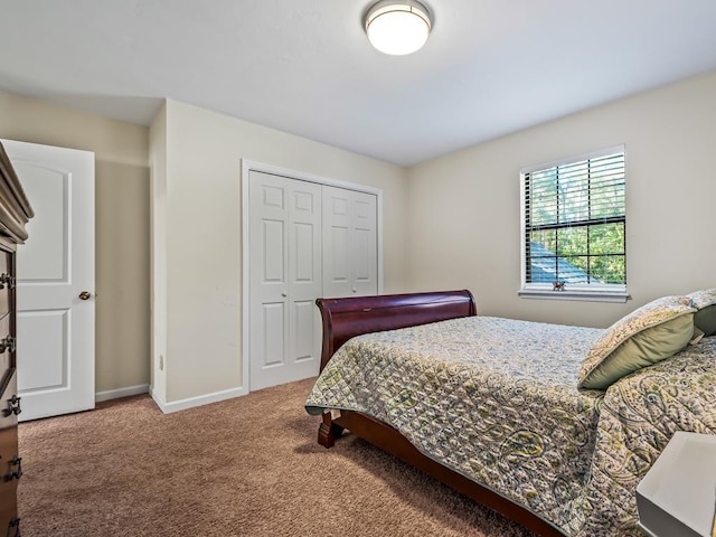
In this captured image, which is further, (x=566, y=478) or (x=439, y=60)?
(x=439, y=60)

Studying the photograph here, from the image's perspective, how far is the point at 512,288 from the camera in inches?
134

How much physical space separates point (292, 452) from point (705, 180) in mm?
3217

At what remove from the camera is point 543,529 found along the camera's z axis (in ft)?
3.85

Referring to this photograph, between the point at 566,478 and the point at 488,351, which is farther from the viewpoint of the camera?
the point at 488,351

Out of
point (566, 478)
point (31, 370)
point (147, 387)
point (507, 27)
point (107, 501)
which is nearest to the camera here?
point (566, 478)

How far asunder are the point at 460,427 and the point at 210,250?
91.7 inches

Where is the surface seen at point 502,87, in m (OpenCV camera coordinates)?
(1.06, -1.32, 2.55)

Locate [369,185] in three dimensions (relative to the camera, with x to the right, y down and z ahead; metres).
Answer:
(0.14, -0.97, 4.09)

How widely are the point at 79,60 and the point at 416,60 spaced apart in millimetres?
2112

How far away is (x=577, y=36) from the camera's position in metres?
1.99

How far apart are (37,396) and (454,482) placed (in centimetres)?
287

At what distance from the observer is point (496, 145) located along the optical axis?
352 cm

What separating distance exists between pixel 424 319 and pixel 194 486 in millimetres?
1728

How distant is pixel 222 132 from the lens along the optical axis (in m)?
2.95

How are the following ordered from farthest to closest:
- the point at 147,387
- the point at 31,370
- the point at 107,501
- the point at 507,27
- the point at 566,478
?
the point at 147,387, the point at 31,370, the point at 507,27, the point at 107,501, the point at 566,478

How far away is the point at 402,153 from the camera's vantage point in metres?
3.96

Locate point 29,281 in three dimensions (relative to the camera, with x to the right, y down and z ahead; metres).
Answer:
(-2.34, 0.09, 2.49)

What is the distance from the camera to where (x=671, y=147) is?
98.5 inches

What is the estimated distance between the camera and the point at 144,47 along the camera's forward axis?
6.79ft

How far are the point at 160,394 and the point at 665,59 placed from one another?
4208 mm

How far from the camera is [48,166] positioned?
2.56 meters

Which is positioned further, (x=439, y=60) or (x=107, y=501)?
(x=439, y=60)
